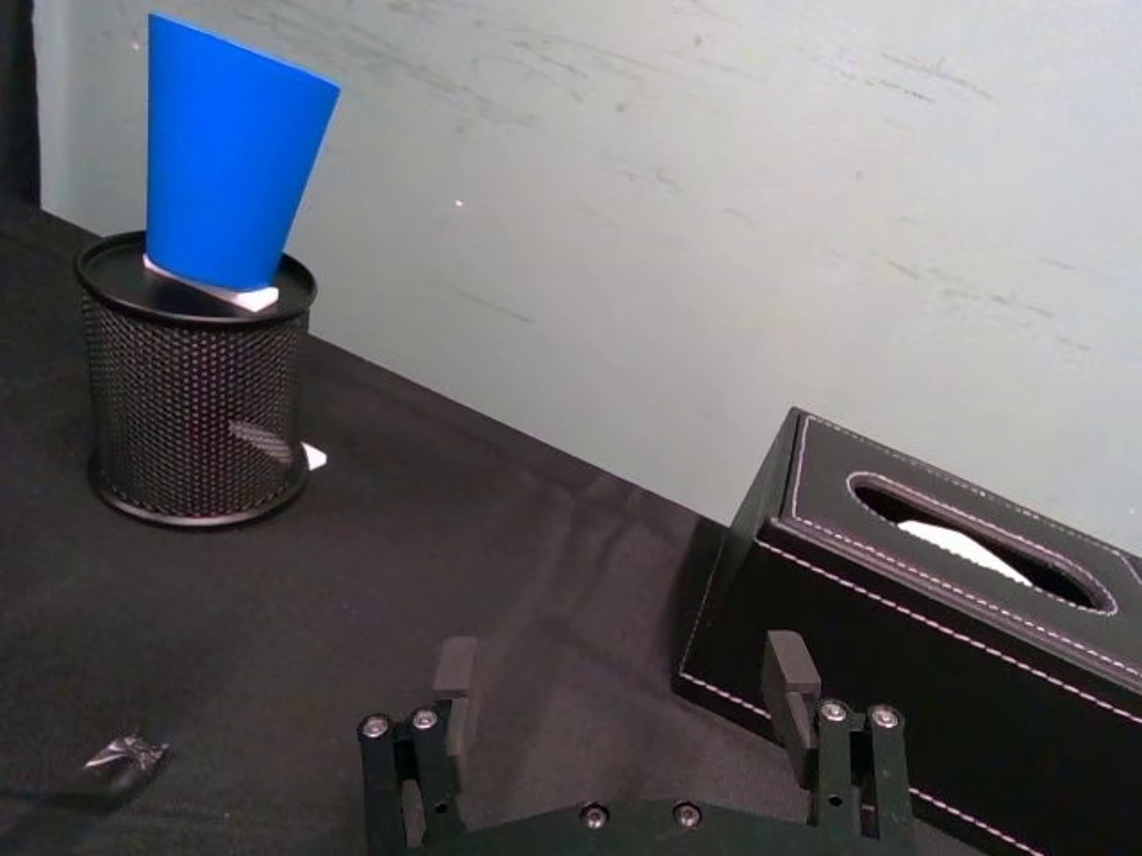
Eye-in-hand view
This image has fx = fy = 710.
[request] Estimate the physical length of the blue cup from the picture.
[reply] 83 millimeters
[request] What distance is the blue cup from the camera at?
[reply] 229 millimeters
